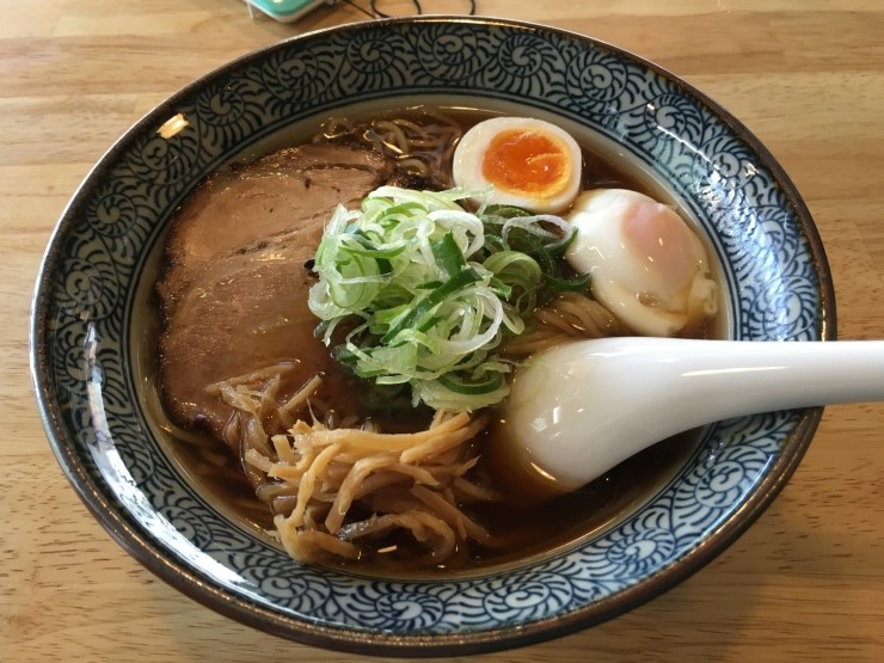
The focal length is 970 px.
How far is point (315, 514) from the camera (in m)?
0.264
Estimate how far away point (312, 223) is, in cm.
32.0
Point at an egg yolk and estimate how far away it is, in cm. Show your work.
Location: (527, 163)
Opposite edges: (483, 157), (570, 169)
Size in the image = √((570 - 483)² + (169 - 157)²) = 88 px
Real size ≈ 3.0 cm
Distance = focal length × real size / size in the image = 970 × 3.0 / 88 = 33.1 cm
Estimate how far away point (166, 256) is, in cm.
30.6
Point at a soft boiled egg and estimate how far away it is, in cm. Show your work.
Location: (642, 262)
Opposite edges: (579, 196), (700, 321)
Size in the image = √((700 - 579)² + (321 - 196)²) = 174 px
Real size ≈ 5.4 cm
Distance = focal length × real size / size in the image = 970 × 5.4 / 174 = 30.1 cm
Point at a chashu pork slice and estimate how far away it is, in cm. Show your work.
Location: (252, 276)
Opposite edges: (180, 424), (317, 145)
Size in the image = √((317 - 180)² + (424 - 145)²) = 311 px
Real size ≈ 9.8 cm
Distance = focal length × real size / size in the image = 970 × 9.8 / 311 = 30.6 cm
